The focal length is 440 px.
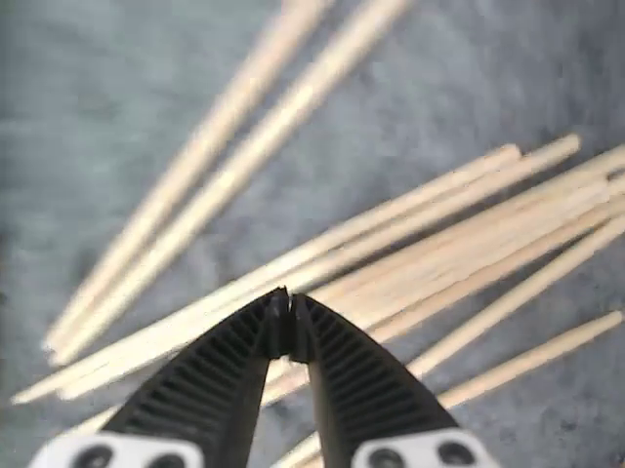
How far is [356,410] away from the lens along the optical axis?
0.09 meters

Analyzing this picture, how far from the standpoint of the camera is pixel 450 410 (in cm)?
17.1

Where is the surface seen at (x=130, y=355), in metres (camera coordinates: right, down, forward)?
(-0.064, 0.045, 0.161)

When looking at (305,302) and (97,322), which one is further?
(97,322)

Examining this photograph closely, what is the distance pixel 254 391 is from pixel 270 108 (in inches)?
3.41

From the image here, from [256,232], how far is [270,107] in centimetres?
4.2

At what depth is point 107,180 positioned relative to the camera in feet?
0.49

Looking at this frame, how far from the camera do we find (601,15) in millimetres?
137

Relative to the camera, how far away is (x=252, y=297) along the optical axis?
0.16 metres

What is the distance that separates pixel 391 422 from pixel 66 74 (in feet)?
0.46

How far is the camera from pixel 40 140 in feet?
0.48

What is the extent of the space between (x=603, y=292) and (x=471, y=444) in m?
0.12

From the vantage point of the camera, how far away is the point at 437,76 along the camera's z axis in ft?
0.46

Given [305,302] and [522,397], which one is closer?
[305,302]

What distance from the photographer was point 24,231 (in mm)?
154

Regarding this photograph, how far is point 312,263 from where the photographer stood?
154 millimetres

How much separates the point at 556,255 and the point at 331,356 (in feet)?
0.32

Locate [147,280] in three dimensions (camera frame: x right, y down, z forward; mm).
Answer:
(-57, 18, 157)

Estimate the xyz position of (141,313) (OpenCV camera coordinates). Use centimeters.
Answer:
(-6.0, 3.0, 16.0)

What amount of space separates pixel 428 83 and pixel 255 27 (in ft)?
0.19
